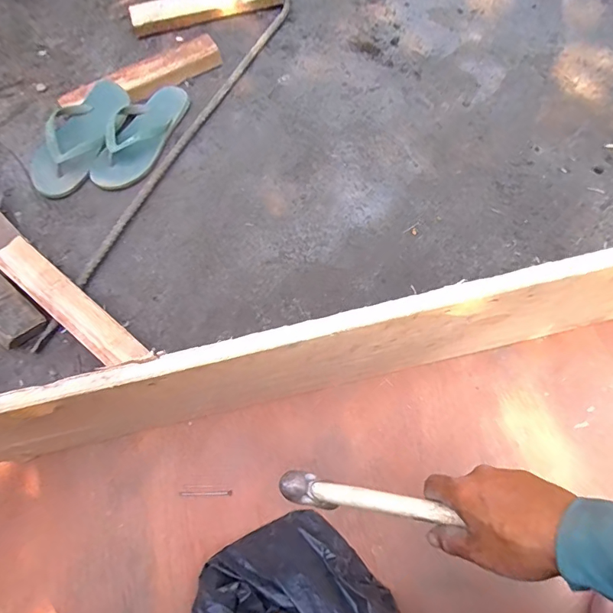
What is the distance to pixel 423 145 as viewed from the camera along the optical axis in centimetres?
86.0

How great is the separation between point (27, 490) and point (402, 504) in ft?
1.656

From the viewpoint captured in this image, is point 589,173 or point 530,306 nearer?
point 530,306

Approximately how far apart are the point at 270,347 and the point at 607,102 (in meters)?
0.910

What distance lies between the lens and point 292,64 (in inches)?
37.09

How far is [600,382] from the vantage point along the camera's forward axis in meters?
0.600

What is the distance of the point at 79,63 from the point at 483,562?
1.196 m

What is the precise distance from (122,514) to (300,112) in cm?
76.8

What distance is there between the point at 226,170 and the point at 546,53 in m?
0.720

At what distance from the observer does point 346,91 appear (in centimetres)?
90.0

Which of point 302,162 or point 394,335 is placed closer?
point 394,335

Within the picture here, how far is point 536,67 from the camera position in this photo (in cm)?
92.0

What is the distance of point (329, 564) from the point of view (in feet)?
1.623

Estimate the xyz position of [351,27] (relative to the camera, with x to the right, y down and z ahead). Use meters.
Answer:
(0.102, -0.625, 0.986)

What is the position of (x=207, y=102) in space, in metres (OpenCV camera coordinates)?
(-0.201, -0.415, 0.893)

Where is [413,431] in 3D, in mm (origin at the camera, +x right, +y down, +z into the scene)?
(145, 169, 593)

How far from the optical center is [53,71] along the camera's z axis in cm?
103.9

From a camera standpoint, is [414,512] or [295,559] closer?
[414,512]

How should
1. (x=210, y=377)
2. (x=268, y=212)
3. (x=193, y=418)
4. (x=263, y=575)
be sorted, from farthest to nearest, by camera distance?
1. (x=268, y=212)
2. (x=193, y=418)
3. (x=263, y=575)
4. (x=210, y=377)

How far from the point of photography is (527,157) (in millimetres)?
833

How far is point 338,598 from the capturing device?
464mm

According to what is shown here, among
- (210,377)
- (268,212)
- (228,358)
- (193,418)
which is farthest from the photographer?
(268,212)

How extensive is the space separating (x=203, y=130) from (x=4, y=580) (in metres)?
0.787
